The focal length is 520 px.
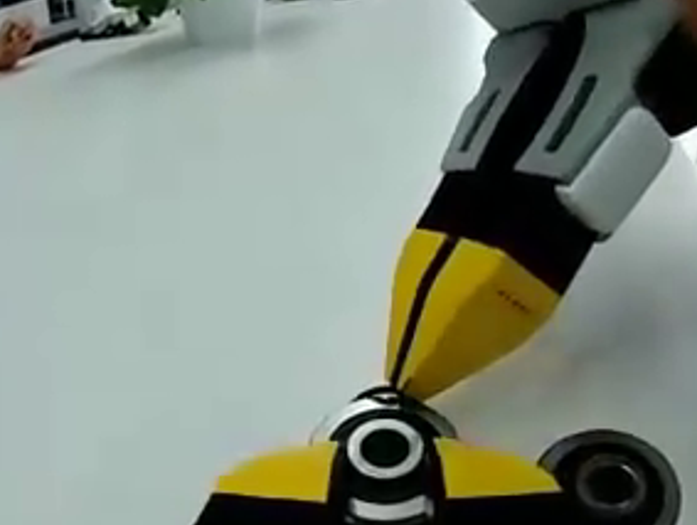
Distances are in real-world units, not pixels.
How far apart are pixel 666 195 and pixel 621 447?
20.7cm

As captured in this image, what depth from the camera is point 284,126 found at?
15.50 inches

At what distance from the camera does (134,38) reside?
94.4 cm

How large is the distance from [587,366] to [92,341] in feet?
0.649

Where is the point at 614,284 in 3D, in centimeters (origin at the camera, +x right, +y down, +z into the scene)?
(11.6, 1.2, 20.8)

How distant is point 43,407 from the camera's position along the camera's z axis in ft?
0.558

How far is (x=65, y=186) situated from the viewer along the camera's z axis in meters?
0.338

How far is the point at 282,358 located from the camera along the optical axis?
0.624ft

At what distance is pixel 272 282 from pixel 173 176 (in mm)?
148

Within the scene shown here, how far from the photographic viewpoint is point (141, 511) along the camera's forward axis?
0.137 m

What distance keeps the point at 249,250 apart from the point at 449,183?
0.120 meters

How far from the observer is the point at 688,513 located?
11.6 cm

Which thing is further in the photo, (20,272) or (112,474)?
(20,272)

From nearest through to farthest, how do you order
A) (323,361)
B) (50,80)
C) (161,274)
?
(323,361)
(161,274)
(50,80)

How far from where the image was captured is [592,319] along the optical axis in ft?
0.628

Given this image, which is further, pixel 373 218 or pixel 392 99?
pixel 392 99

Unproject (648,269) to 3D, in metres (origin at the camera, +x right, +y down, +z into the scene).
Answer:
(0.139, 0.006, 0.212)
